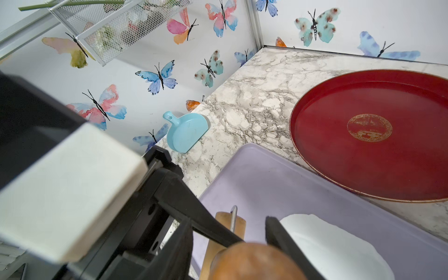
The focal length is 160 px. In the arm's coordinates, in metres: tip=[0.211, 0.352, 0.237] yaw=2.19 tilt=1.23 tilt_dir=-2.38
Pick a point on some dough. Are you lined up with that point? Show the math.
Dough: at (327, 244)
Where the gripper would land if lowered straight down: (232, 233)
Gap right in the picture ~ 0.081 m
Gap up in the picture ~ 0.027 m, ignoring height (the point only appears below the landing spot because of the viewpoint)
Picture right, in the arm's axes = (cos(yaw), sin(yaw)) = (cos(2.19), sin(2.19)) = (-0.580, 0.814)
Picture up, in the arm's axes = (-sin(yaw), cos(yaw)) = (-0.814, -0.580)
Move = gap right * picture right + gap up * picture up = 0.081 * (-0.580, 0.814) + 0.027 * (-0.814, -0.580) = (-0.069, 0.050) m
New position = tip + move = (0.211, 0.352) + (-0.069, 0.050) = (0.142, 0.402) m
Length of the move = sqrt((-0.069)**2 + 0.050**2) = 0.085 m
Lined up (within 0.02 m)? 0.085 >= 0.02, so no
